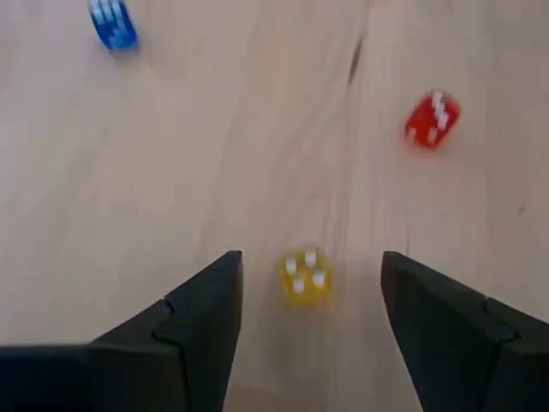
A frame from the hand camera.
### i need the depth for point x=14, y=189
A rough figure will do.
Approx. 14 centimetres

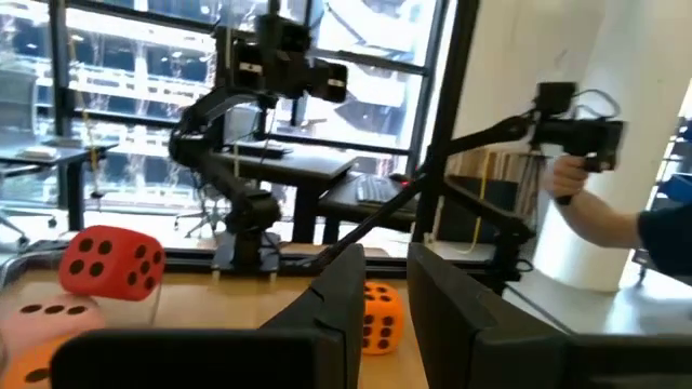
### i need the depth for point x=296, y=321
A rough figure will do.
Approx. 6 centimetres

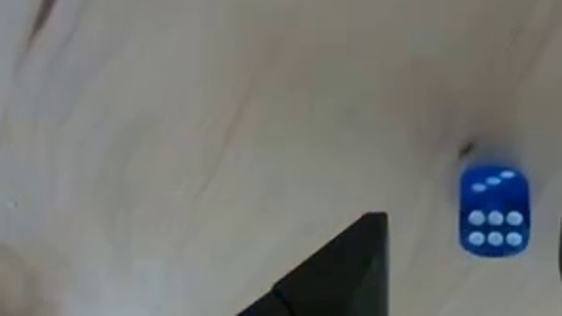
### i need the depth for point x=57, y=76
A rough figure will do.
Approx. 14 centimetres

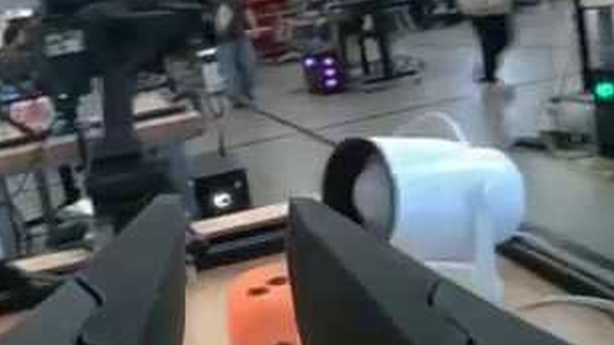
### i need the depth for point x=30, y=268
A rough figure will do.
Approx. 83 centimetres

